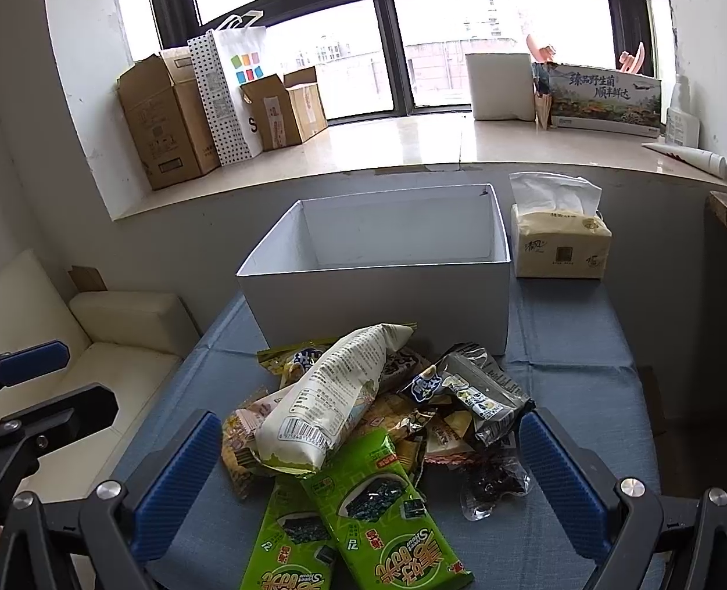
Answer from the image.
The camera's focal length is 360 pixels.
Q: How far does point (597, 134) lie from the point of view of this shot (centimeters)?
A: 61.2 cm, roughly.
Q: Relative to the camera, is point (327, 390) nearer than point (340, 272)?
A: Yes.
Q: is point (653, 466) closer than 10 cm to the camera
A: No.
Q: Which one is less deep in the scene, point (183, 545) or point (499, 363)?
A: It's point (183, 545).
Q: Tell me the distance from the camera to point (586, 280). [centimeters]
A: The depth is 43.7 cm.
Q: How far apart, point to point, are point (340, 272) and point (597, 134) (centimeters)?
A: They're about 69.2 cm apart.
